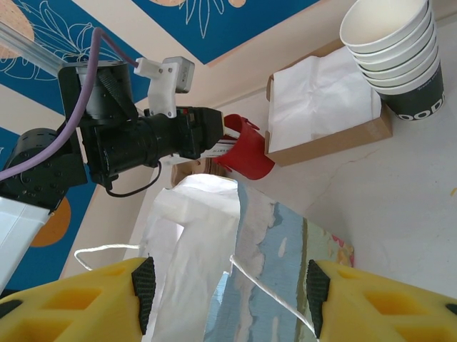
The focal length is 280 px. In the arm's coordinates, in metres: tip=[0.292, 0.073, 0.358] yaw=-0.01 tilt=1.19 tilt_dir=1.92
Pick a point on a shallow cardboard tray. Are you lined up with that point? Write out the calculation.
Shallow cardboard tray: at (329, 146)
Going straight down, the gripper lands at: (434, 332)
Error right in the picture ≈ -0.055 m
Error up in the picture ≈ 0.278 m
Picture right, in the arm's axes = (cos(yaw), sin(yaw)) = (cos(-0.01), sin(-0.01)) = (1.000, -0.010)
Picture up, in the arm's axes = (-sin(yaw), cos(yaw)) = (0.010, 1.000)
Move = error right × picture right + error up × picture up = -0.055 × (1.000, -0.010) + 0.278 × (0.010, 1.000) = (-0.052, 0.279) m
New position = tip + move = (0.292, 0.073) + (-0.052, 0.279) = (0.240, 0.352) m
Length of the move = √((-0.052)² + 0.279²) = 0.284 m
Lined up (within 0.02 m)? 0.284 ≥ 0.02, so no
